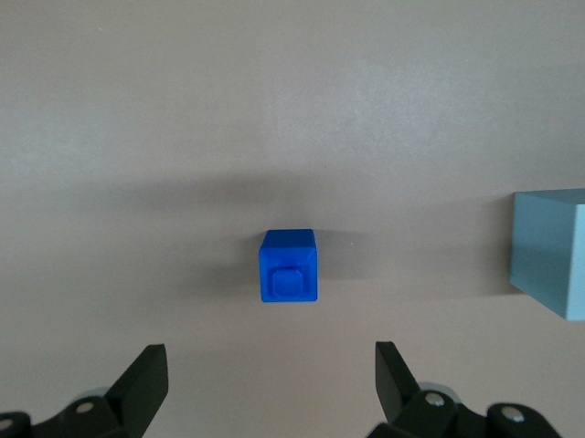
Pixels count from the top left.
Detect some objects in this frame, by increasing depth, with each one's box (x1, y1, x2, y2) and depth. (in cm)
1. blue cube: [259, 229, 318, 302]; 27.1 cm
2. blue cube: [510, 189, 585, 320]; 28.1 cm

